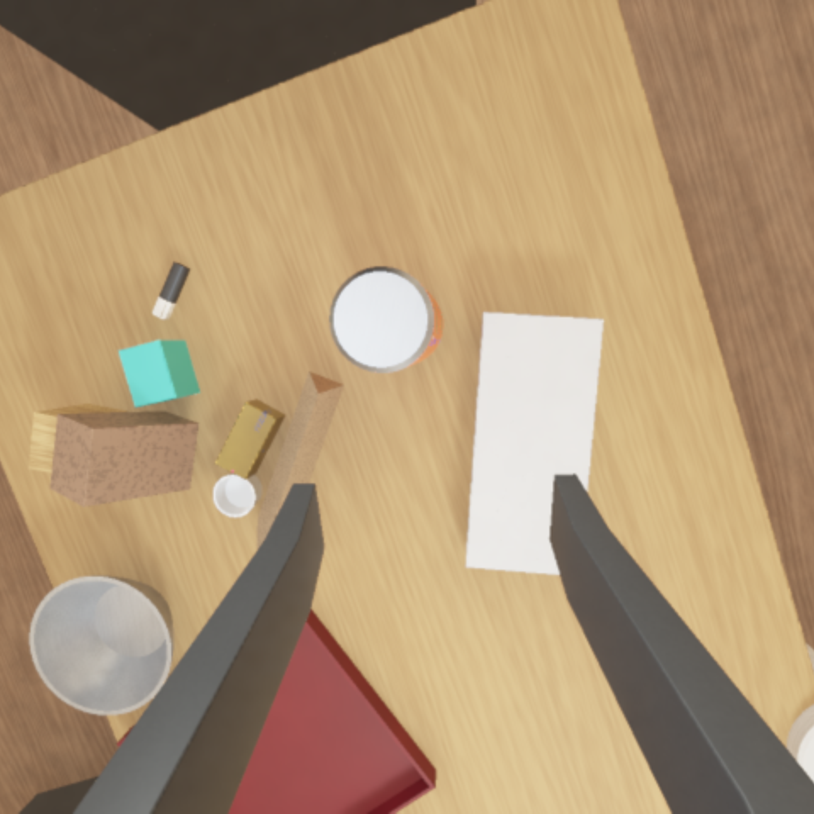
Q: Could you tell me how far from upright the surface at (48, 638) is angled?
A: Approx. 24 degrees.
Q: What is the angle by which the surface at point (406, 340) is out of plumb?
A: Approx. 90 degrees.
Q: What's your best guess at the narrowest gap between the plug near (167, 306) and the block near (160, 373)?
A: Approx. 1.9 cm.
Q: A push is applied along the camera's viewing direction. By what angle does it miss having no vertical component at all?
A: Approx. 81 degrees.
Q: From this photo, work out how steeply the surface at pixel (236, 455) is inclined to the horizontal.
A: Approx. 0 degrees.
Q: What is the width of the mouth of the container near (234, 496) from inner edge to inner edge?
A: Approx. 3.2 cm.
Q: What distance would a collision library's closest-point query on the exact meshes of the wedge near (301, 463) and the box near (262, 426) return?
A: Approx. 0.6 cm.
